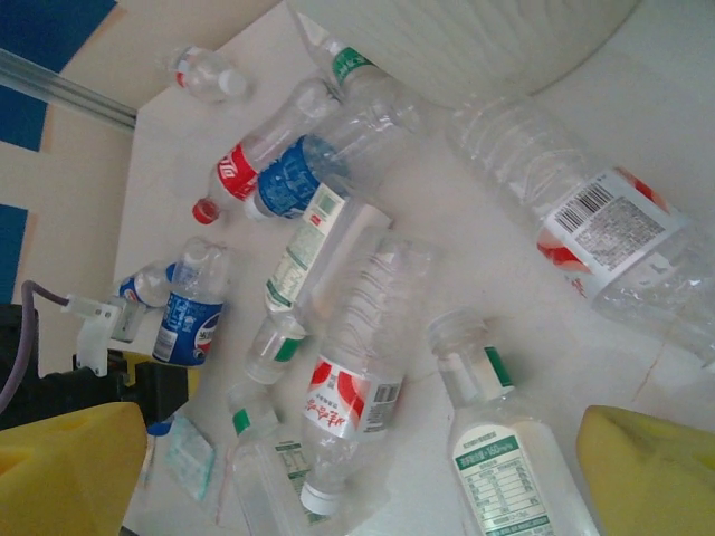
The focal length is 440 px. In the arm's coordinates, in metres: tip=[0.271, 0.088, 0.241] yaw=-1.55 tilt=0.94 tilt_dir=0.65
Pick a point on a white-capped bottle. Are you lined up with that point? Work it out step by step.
White-capped bottle: pixel (517, 485)
Where the gripper would land if lowered straight down: (597, 393)
Gap right in the image ≈ -0.030 m
Gap up in the image ≈ -0.045 m
Image right, in the arm's axes = (cos(yaw), sin(yaw)) = (cos(-1.55), sin(-1.55)) = (0.021, -1.000)
Image up, in the arm's axes = (-sin(yaw), cos(yaw)) = (1.000, 0.021)
Move = gap right · image right + gap up · image up = -0.030 · (0.021, -1.000) + (-0.045) · (1.000, 0.021) = (-0.046, 0.029) m
Goal = tip + move = (0.271, 0.088) + (-0.046, 0.029) = (0.225, 0.117) m
Length of the move = √((-0.046)² + 0.029²) = 0.054 m
Lined up (within 0.02 m)? 0.054 ≥ 0.02, so no
